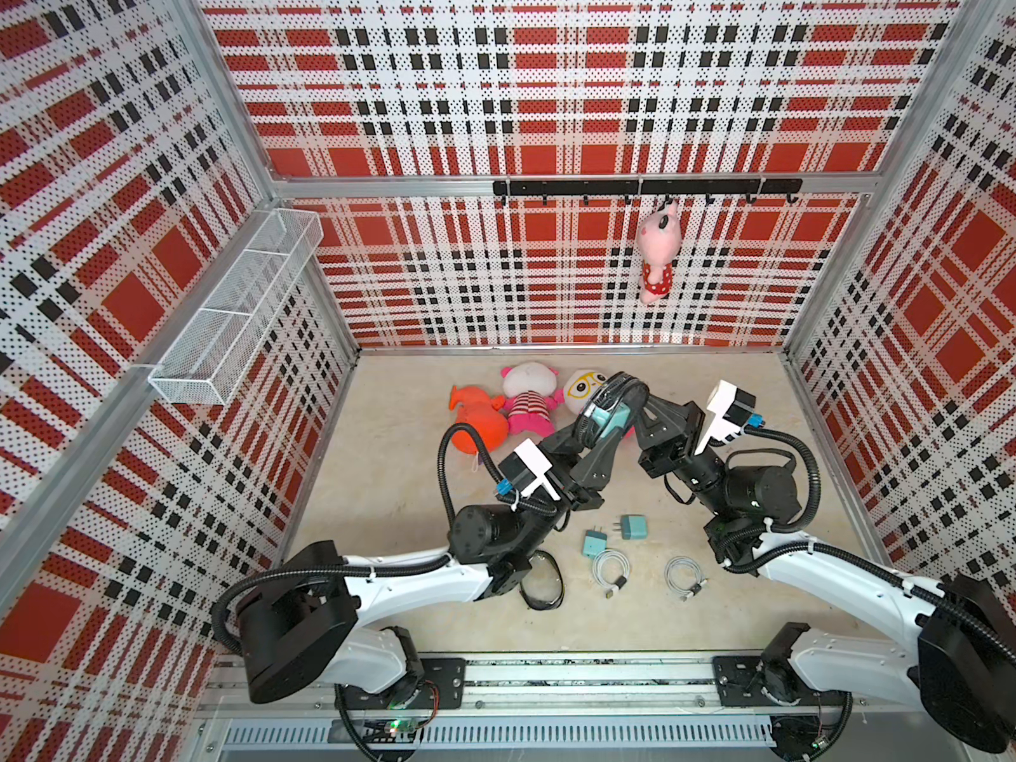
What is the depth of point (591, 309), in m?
1.21
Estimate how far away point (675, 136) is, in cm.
86.2
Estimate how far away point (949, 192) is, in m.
0.79
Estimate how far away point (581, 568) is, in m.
0.87
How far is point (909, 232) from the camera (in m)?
0.87
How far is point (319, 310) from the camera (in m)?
1.12
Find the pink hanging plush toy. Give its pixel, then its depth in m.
(660, 230), 0.913 m
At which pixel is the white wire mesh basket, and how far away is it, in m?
(254, 286), 0.814 m
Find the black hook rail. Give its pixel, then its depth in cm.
(574, 187), 90.3 cm
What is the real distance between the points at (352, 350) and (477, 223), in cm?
51.2
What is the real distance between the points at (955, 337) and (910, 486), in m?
0.29
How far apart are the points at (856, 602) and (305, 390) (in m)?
1.08
